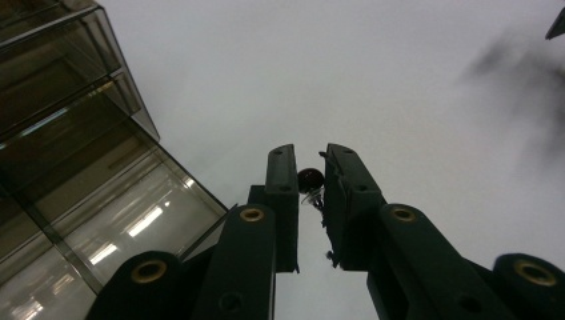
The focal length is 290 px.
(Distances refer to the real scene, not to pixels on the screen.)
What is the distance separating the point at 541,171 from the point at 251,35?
0.281 meters

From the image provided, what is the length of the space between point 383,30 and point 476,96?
0.114 m

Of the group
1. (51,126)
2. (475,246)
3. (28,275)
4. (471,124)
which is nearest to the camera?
(51,126)

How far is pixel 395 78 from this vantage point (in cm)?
27.1

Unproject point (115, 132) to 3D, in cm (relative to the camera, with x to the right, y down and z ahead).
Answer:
(-11.9, -2.0, 20.4)

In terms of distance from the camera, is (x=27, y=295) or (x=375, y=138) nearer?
(x=27, y=295)

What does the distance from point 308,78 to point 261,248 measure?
21.8 centimetres

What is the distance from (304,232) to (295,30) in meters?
0.200

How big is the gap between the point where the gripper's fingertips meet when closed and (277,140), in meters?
0.111

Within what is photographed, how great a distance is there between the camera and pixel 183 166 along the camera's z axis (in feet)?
0.662

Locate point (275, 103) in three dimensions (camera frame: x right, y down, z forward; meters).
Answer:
(-0.006, -0.047, 0.239)

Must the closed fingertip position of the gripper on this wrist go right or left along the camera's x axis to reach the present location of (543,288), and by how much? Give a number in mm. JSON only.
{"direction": "right", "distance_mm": 39}

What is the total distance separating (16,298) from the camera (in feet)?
0.503

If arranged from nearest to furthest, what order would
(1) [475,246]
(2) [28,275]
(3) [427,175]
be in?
(2) [28,275], (1) [475,246], (3) [427,175]

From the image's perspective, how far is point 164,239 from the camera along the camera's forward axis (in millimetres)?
177

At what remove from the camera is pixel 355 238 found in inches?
3.13

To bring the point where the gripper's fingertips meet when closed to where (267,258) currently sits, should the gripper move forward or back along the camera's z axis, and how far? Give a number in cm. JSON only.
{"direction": "back", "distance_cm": 5.5}

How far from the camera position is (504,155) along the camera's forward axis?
244 mm

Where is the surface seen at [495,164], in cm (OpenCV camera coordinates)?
(17.6, 0.4, 23.8)

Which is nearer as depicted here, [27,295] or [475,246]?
[27,295]

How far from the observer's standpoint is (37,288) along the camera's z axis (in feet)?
0.513

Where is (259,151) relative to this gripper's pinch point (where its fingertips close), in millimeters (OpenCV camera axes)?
(-27, -14, 102)

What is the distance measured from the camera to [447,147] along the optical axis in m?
0.240

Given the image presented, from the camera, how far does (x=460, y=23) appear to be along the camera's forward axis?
0.323 meters

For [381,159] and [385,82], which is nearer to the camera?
[381,159]

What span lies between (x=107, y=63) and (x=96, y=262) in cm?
11.2

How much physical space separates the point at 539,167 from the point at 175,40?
333mm
